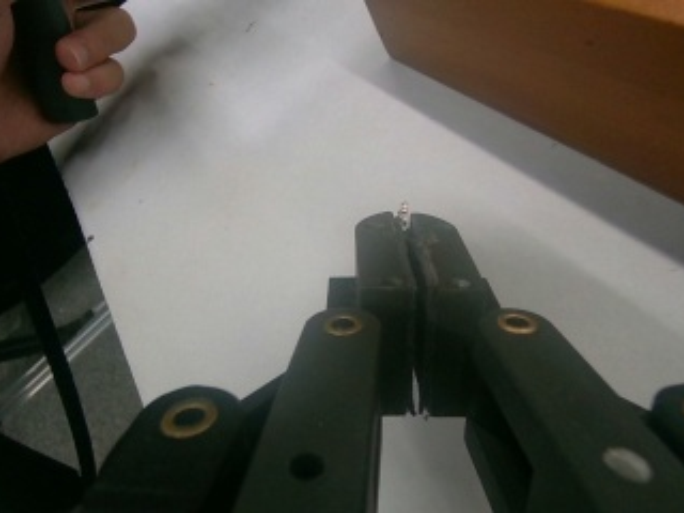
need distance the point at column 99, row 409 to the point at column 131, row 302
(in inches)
It comes to 45.5 inches.
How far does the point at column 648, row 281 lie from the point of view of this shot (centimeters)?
The camera is 10.9 centimeters from the point at column 648, row 281.
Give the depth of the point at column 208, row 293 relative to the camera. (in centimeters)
Around 16.9 centimeters.
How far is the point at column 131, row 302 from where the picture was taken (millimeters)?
185 millimeters.
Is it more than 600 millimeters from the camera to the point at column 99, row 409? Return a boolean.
True
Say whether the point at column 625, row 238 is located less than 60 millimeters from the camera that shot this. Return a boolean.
False
